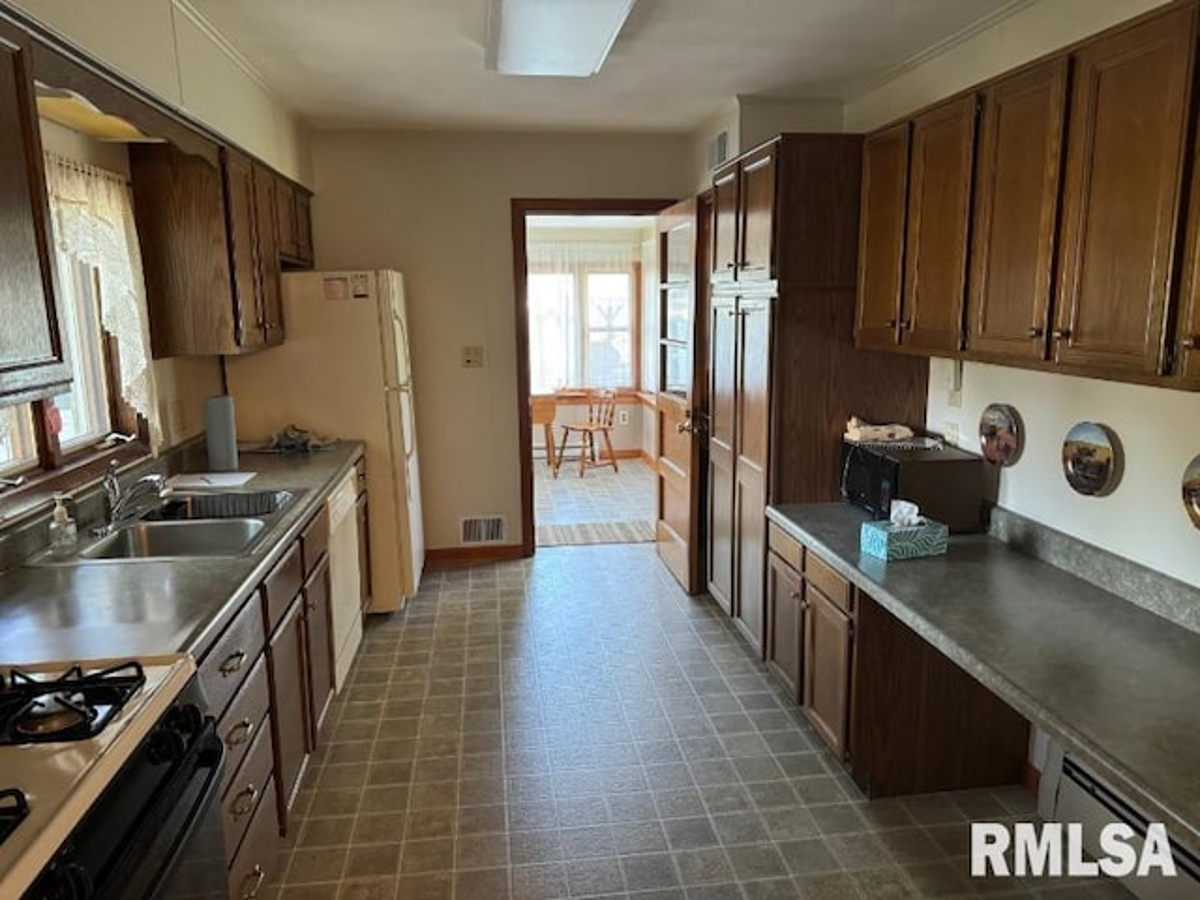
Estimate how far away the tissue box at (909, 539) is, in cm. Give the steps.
Endpoints: (859, 542), (949, 537)
Actual span: about 27.8 cm
Apparent span = sqrt((949 - 859)^2 + (542 - 537)^2) = 90 px
Focal length: about 810 px
Depth = focal length * actual span / apparent span = 810 * 27.8 / 90 = 250.2 cm
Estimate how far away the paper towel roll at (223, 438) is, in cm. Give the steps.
Endpoints: (218, 395), (224, 472)
Actual span: about 32.2 cm
Apparent span = sqrt((224 - 218)^2 + (472 - 395)^2) = 77 px
Depth = focal length * actual span / apparent span = 810 * 32.2 / 77 = 338.7 cm
